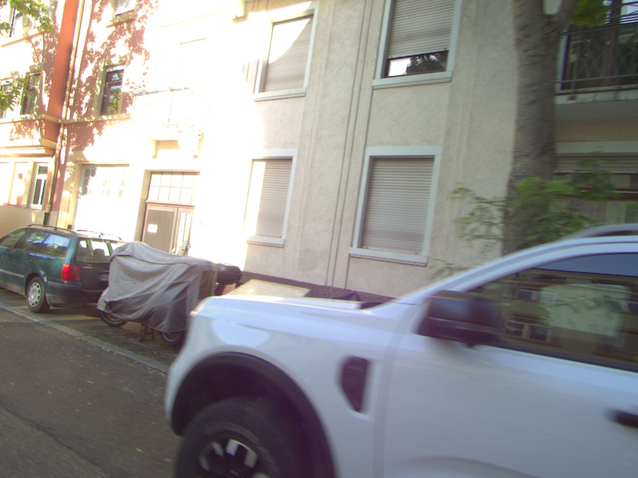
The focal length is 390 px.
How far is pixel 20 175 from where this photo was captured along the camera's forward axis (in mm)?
15044

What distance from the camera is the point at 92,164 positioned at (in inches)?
513

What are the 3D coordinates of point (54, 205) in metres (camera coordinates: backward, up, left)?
(-13.42, 1.12, 9.34)

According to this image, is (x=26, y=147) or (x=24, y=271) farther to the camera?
(x=26, y=147)

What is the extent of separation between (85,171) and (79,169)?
201mm

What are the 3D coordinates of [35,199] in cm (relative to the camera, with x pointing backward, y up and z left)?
(-1458, 147, 1092)

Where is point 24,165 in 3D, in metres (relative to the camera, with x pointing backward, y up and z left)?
(-14.98, 2.80, 11.61)

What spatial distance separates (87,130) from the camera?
42.5 feet

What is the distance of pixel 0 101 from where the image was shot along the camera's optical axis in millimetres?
11474

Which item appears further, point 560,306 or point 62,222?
point 62,222

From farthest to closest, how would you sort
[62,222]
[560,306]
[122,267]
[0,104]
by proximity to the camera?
[62,222], [0,104], [122,267], [560,306]

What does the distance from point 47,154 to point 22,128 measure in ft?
5.14

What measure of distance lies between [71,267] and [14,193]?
12.1m

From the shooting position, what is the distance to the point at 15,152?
14.5m

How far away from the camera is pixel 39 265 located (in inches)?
259

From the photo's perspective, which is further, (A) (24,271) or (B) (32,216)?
(B) (32,216)

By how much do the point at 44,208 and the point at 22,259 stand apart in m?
8.30

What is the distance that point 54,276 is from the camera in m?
6.41

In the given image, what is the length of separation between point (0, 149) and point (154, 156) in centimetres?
878

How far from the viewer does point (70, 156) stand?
13.2 m

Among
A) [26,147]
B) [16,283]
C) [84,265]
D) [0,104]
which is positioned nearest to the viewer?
[84,265]

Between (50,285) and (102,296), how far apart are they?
38.2 inches

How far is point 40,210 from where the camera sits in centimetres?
1409
